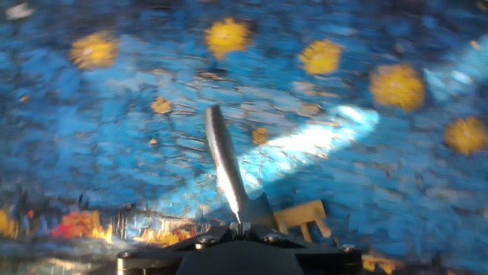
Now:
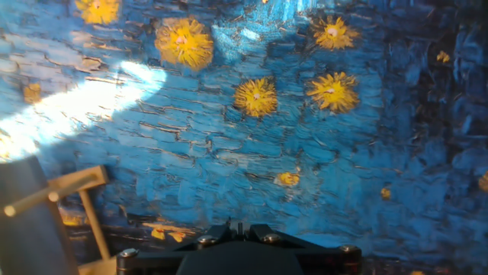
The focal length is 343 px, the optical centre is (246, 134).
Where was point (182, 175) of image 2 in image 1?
[393, 210]
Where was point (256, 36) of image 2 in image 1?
[466, 78]
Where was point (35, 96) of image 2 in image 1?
[261, 139]
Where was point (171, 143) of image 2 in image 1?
[382, 179]
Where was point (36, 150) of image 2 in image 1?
[259, 186]
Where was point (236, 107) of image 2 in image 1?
[446, 144]
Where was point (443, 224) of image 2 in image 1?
out of view
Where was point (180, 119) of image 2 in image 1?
[391, 157]
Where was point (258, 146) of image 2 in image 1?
[467, 182]
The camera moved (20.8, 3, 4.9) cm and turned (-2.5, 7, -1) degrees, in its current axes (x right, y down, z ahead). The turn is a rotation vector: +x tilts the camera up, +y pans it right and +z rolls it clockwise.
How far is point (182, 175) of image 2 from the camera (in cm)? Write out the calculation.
Same point in image 1: (393, 210)
Lens distortion: small
Corrected for the turn = (393, 210) rotated by (2.5, -7, 1) degrees = (343, 194)
Parallax in x = 343 - 182 = 161 px
Pixels from centre = 343 - 246 = 97 px
Depth = (focal length × move right - pixels from centre × move ahead) / parallax = (343 × 20.8 - 97 × 4.9) / 161 = (7134.4 - 475.3) / 161 = 6659.1 / 161 = 41.4 cm
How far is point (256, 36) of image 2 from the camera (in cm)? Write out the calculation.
Same point in image 1: (466, 78)
Lens distortion: small
Corrected for the turn = (466, 78) rotated by (2.5, -7, 1) degrees = (413, 70)
Parallax in x = 413 - 256 = 157 px
Pixels from centre = 413 - 246 = 167 px
Depth = (focal length × move right - pixels from centre × move ahead) / parallax = (343 × 20.8 - 167 × 4.9) / 157 = (7134.4 - 818.3) / 157 = 6316.1 / 157 = 40.2 cm
